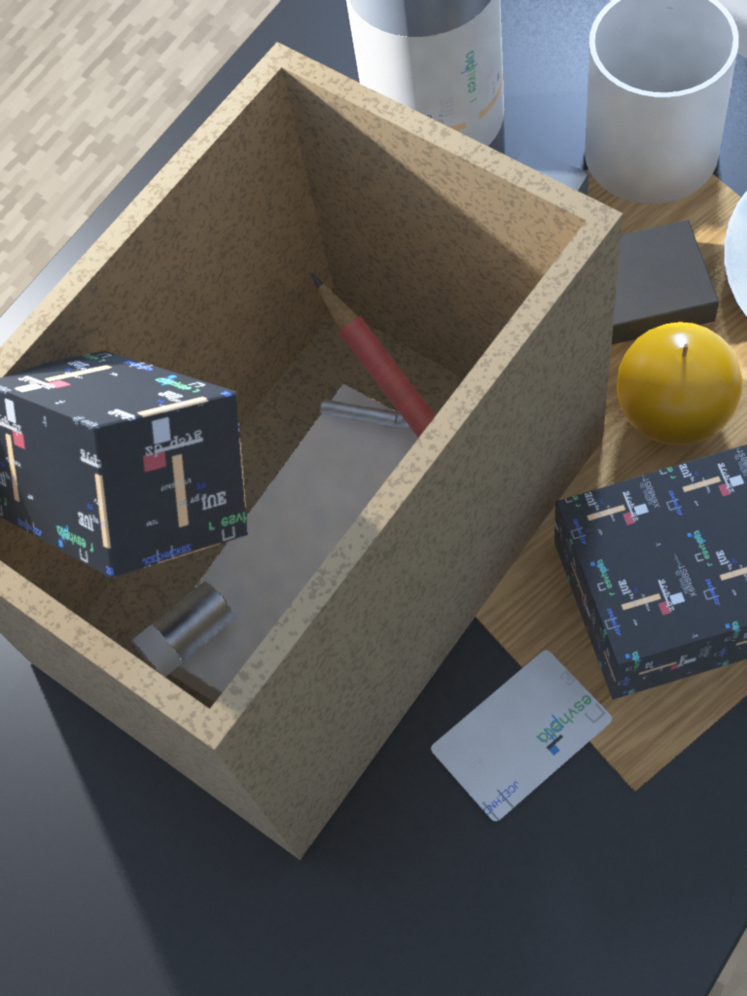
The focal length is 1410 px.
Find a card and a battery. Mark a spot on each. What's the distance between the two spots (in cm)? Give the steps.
Card: at (520, 734), depth ≈ 76.6 cm
Battery: at (184, 628), depth ≈ 73.5 cm
Difference in the image plane ≈ 18.8 cm
Depth difference = 76.6 − 73.5 = 3.1 cm
Straight-line distance = √(difference in the image plane² + depth difference²) = √(18.8² + 3.1²) = 19.1 cm
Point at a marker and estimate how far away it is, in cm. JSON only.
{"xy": [377, 362], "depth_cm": 77.2}
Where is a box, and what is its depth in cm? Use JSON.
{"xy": [120, 461], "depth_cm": 56.6}
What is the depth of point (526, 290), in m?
0.727
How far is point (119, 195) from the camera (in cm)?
95.7
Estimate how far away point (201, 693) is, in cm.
78.8
